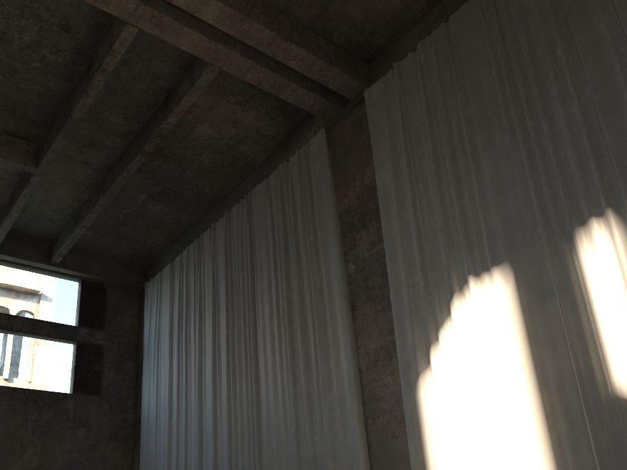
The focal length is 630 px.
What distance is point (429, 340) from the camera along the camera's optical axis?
8.42 m

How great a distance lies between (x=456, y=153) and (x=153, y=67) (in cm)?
561

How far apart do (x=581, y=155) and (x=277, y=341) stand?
20.2ft

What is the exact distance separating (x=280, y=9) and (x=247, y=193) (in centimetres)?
453

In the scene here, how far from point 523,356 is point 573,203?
1885 mm

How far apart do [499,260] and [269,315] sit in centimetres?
513

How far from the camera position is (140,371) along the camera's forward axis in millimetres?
16291

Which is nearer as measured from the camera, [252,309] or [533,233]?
[533,233]

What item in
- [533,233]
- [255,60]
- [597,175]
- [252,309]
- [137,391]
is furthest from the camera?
[137,391]

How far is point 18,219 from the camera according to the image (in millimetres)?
15145

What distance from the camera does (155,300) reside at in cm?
1623

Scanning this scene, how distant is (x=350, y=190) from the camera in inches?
439

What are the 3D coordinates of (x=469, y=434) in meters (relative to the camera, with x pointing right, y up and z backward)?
(1.93, -2.45, -7.46)

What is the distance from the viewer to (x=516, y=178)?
26.7 feet

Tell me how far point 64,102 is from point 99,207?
8.87ft

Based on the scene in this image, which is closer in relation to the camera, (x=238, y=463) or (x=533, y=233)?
(x=533, y=233)

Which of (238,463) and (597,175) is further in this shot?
(238,463)

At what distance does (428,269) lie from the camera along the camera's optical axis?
349 inches

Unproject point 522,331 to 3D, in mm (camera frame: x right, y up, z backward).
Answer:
(2497, -1154, -7366)

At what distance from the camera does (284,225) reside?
1224 centimetres

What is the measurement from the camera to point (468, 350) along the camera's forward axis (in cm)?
798

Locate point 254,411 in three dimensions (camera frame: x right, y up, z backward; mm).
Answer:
(-1093, -3232, -11252)

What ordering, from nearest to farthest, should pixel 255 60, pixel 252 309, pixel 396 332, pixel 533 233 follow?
pixel 533 233, pixel 396 332, pixel 255 60, pixel 252 309
